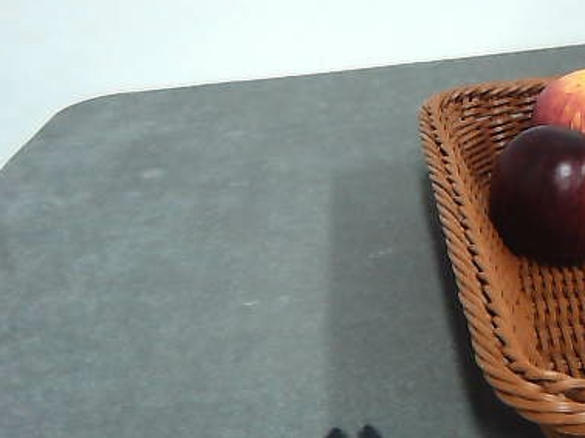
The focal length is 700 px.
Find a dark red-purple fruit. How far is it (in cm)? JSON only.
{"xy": [556, 197], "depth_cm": 32.6}
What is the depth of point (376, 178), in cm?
48.8
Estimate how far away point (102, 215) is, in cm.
47.9
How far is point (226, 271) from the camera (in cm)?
40.2
